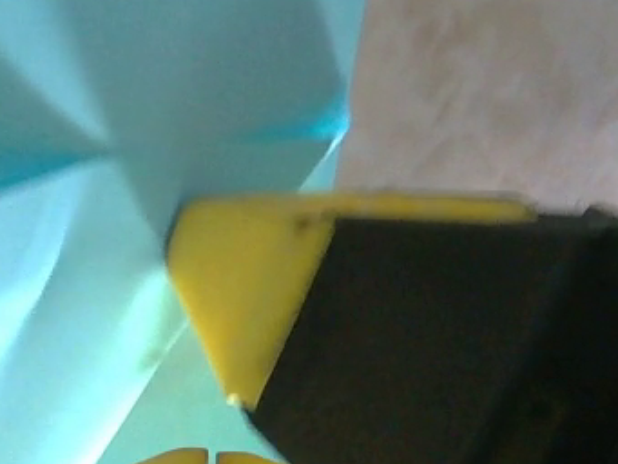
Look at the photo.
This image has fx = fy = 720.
Looking at pixel (374, 180) and pixel (437, 292), what sits nearer the lens is pixel (437, 292).
Comparing how far pixel (473, 298) and pixel (127, 183) are from the camera, the farther is pixel (127, 183).
Pixel (67, 60) has a depth from the camera of 0.11 metres.
From the viewpoint of this photo, pixel (577, 357) is 0.11 metres away.
Along the camera's viewing axis, pixel (189, 77) is 0.13 metres out.
